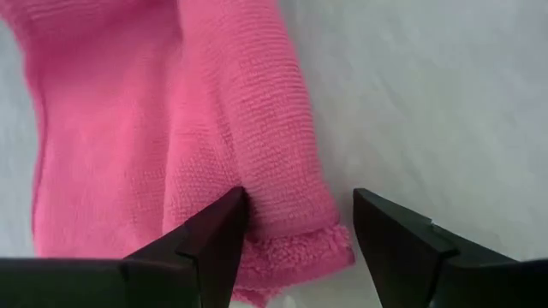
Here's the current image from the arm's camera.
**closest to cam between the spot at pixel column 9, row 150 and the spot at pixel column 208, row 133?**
The spot at pixel column 208, row 133 is the nearer one.

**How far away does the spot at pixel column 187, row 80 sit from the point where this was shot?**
4.9 in from the camera.

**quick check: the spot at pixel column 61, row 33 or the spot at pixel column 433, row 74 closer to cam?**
The closer one is the spot at pixel column 433, row 74.

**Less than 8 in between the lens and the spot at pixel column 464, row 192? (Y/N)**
Y

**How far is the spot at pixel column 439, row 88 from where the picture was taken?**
Around 4.6 in.

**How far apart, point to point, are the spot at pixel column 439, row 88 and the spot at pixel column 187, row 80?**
About 4.3 in.

